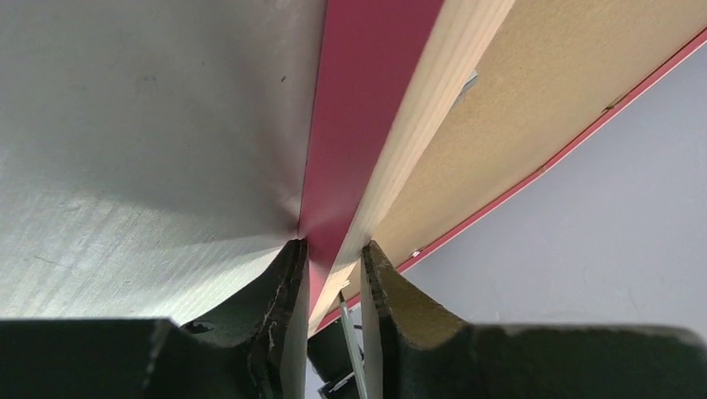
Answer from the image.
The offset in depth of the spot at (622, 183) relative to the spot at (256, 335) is 21.4 inches.
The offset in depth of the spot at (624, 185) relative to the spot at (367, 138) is 20.7 inches.
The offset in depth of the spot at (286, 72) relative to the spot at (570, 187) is -22.5 inches.
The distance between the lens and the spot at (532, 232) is 26.9 inches.
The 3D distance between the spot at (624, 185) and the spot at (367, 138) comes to 25.8 inches.
